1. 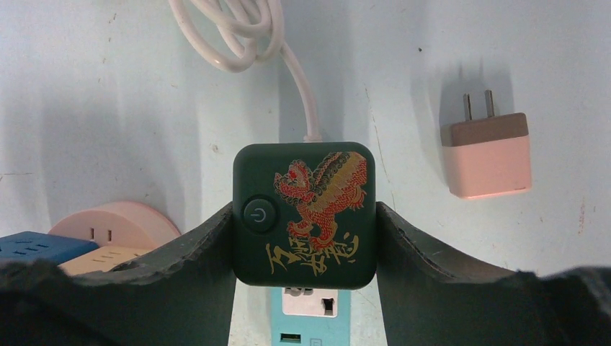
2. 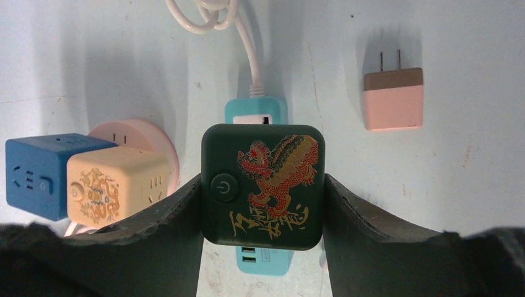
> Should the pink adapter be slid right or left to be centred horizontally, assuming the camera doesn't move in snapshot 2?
right
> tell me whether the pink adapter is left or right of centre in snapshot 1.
right
